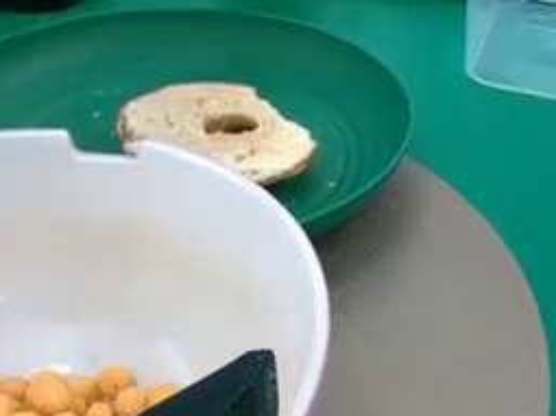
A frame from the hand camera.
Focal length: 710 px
what depth is the point at <500, 140> at
44.1 cm
camera to the point at <59, 364> longer than camera to the point at <539, 162>? True or false?
false
How far apart are the point at <539, 162> and the point at <59, 364> in real space, point to point?
29.4 cm
Estimate the real-world distance between the point at <177, 142> and the point at <500, 140>.
20.2 cm
